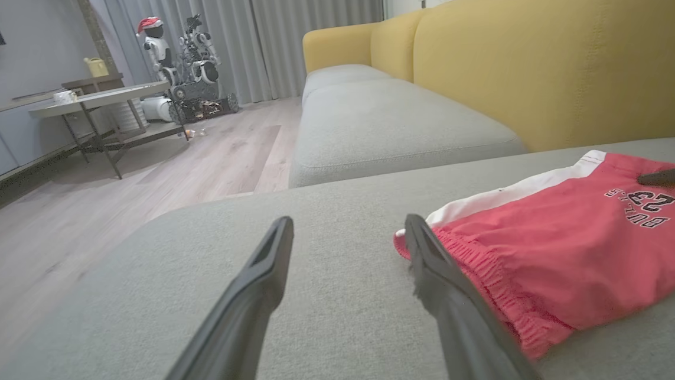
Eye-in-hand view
Input: Tell me the distance from the viewpoint to the garment at (x=590, y=240). Roughly is fine.
Output: The garment at (x=590, y=240) sits about 0.2 meters away.
Input: Tell me the distance from the viewpoint to the low table at (x=105, y=97). Roughly is fine.
Output: The low table at (x=105, y=97) sits about 1.6 meters away.
Input: Tell me the distance from the viewpoint to the surface at (x=394, y=137). Roughly is fine.
Output: The surface at (x=394, y=137) sits about 0.7 meters away.
Input: Tell me the distance from the viewpoint to the surface at (x=104, y=5). Roughly is fine.
Output: The surface at (x=104, y=5) sits about 3.0 meters away.
